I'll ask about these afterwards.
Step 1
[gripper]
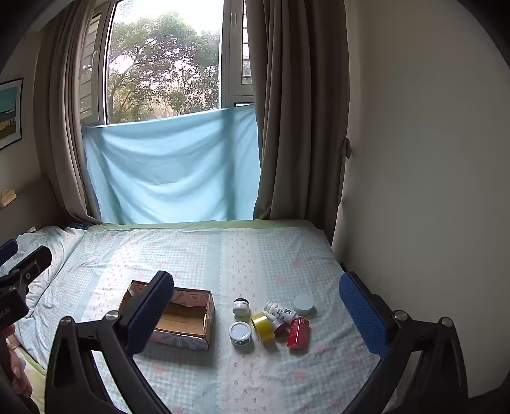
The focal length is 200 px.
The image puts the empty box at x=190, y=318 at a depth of 59 cm.
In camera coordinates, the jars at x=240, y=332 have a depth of 51 cm.
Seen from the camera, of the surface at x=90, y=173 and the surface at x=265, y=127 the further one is the surface at x=90, y=173.
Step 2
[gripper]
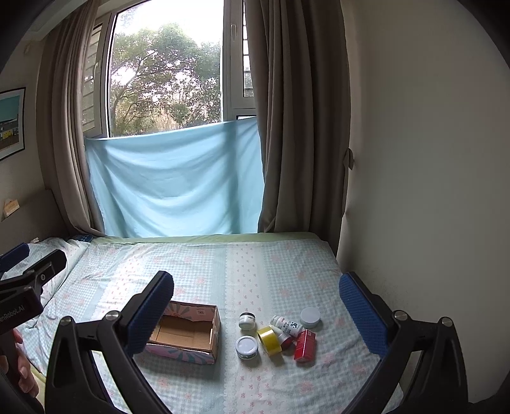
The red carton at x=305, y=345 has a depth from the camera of 48 cm.
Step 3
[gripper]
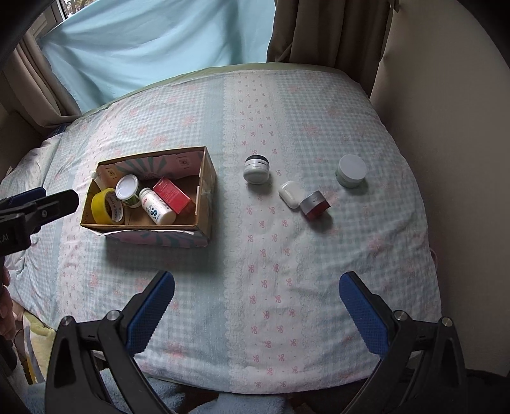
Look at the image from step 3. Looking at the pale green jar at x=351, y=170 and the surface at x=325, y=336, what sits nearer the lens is the surface at x=325, y=336.
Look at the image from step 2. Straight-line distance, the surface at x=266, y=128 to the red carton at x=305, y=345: 94 cm.
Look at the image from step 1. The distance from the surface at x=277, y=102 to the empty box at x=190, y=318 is 97 cm.
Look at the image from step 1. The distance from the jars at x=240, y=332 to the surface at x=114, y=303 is 53 cm.
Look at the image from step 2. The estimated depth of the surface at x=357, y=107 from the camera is 78 cm.
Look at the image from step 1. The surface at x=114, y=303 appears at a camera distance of 59 cm.
